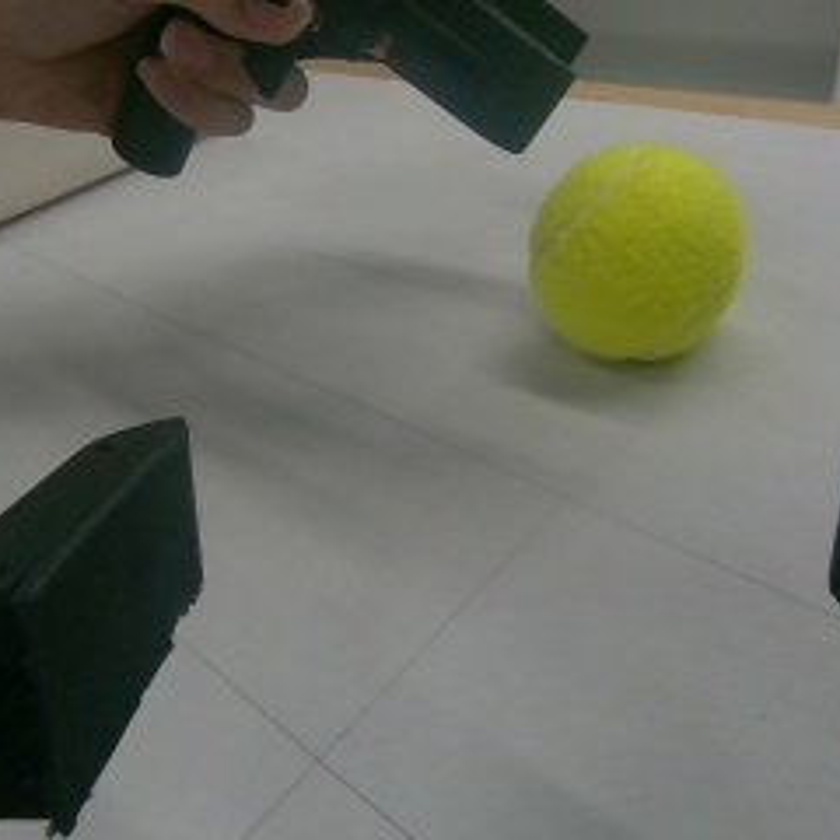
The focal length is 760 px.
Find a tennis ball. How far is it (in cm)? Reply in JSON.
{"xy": [638, 232], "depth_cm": 21.3}
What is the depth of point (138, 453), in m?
0.086
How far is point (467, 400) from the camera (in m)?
0.247
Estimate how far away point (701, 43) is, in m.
1.609
